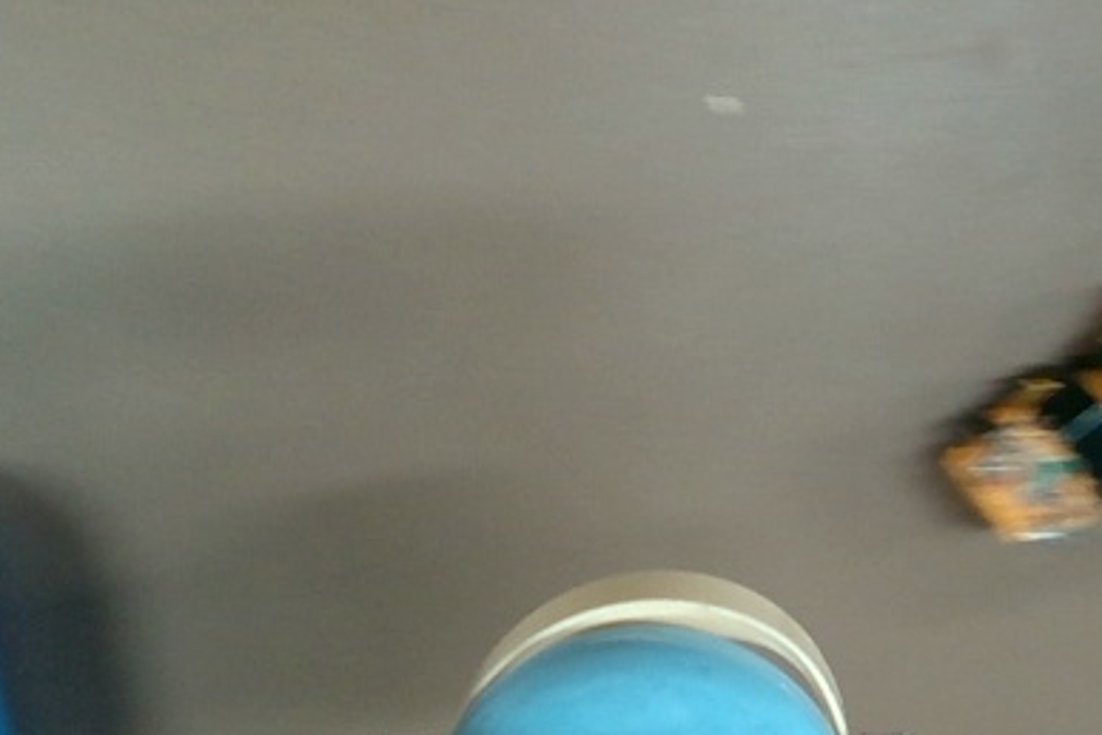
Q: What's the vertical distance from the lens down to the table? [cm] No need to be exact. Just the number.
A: 28
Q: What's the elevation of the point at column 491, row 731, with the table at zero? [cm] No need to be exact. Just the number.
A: 16
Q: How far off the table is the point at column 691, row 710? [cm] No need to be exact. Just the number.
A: 16
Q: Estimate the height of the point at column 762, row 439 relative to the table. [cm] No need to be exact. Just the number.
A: 0
